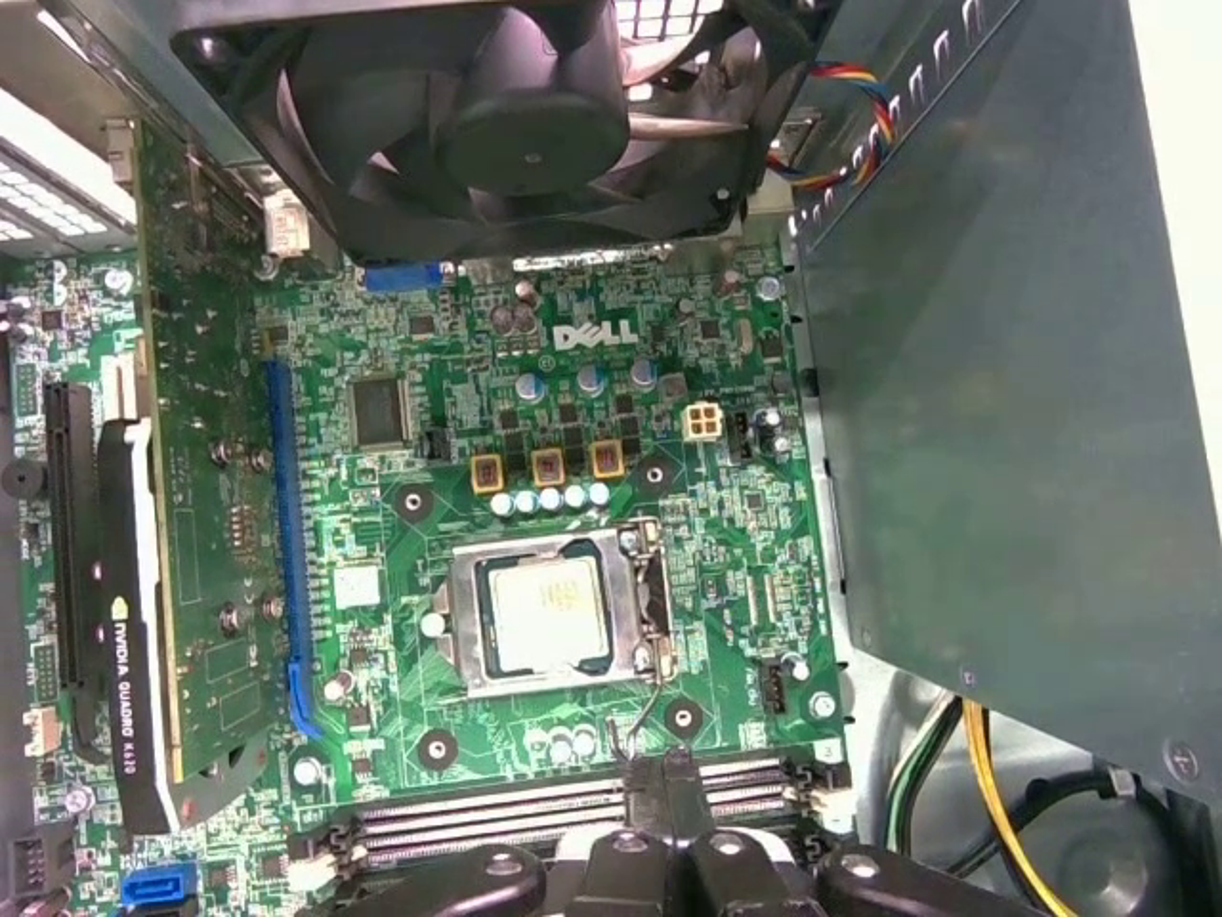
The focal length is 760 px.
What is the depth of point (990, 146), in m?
0.140
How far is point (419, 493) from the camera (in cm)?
23.3
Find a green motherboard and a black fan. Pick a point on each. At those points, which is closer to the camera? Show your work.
Green motherboard: pixel (562, 568), depth ≈ 22.8 cm
Black fan: pixel (455, 128), depth ≈ 13.3 cm
Comparison: 13.3 < 22.8
Closer: black fan
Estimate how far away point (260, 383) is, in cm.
21.7
